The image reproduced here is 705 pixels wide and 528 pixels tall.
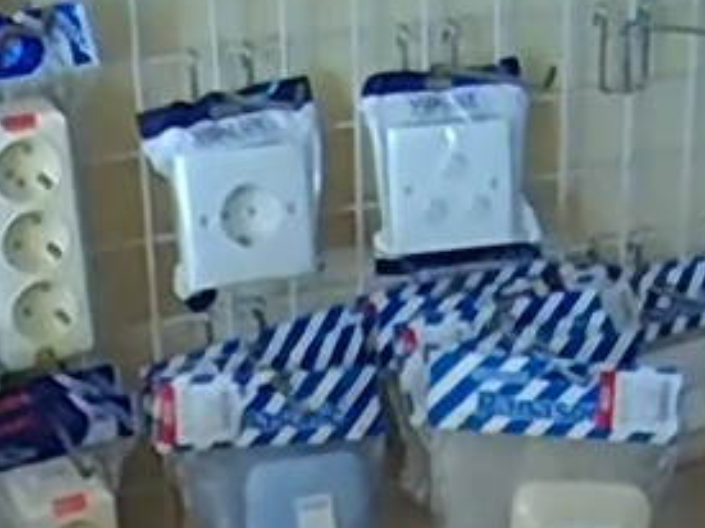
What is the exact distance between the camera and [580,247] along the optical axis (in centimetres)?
109.4

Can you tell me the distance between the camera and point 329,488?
90.5cm

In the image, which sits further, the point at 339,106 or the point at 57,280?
the point at 339,106

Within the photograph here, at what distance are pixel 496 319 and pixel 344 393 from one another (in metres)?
0.112

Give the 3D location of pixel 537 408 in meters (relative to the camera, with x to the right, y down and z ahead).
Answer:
(0.108, 0.084, 0.854)

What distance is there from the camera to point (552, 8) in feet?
3.391

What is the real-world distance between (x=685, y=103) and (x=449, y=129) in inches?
9.02

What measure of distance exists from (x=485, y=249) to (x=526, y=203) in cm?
4.5

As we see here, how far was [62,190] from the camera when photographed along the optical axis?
85.9 cm

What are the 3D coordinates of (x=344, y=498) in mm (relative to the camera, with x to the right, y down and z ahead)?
(-5, 144, 907)

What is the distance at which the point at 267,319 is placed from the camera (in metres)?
1.013

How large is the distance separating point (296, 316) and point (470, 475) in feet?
0.689

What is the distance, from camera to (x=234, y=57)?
93.7cm

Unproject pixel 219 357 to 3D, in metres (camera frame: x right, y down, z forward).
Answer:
(-0.089, 0.062, 0.976)

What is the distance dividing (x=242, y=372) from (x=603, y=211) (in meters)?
0.327

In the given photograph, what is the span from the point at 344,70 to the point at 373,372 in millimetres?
204

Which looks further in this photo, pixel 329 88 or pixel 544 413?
pixel 329 88

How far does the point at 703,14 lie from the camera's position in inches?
42.19

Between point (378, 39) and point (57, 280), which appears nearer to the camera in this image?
point (57, 280)

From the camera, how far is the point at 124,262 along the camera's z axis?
961 mm

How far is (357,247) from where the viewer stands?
3.298 ft
